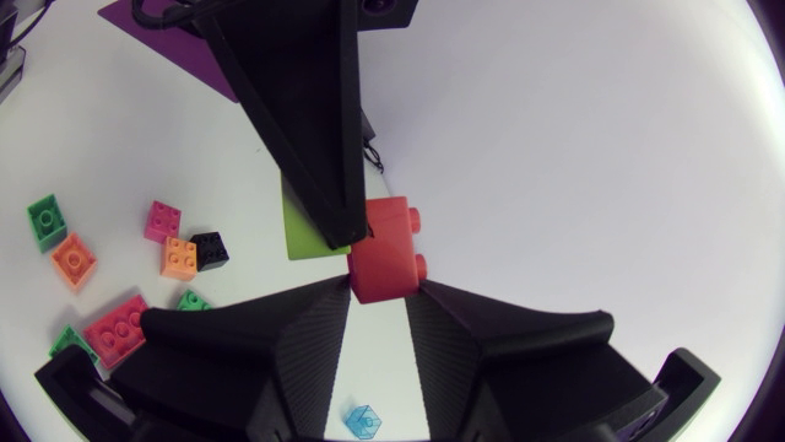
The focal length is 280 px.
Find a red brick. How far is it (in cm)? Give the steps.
Pixel: (388, 252)
Edges: (378, 198), (391, 299)
Apparent size = √((391 - 378)² + (299 - 198)²) = 102 px
Real size ≈ 3.6 cm
Depth = focal length · real size / apparent size = 280 · 3.6 / 102 = 9.9 cm
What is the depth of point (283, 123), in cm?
6.6
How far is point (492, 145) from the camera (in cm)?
72.9
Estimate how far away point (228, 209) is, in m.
0.298
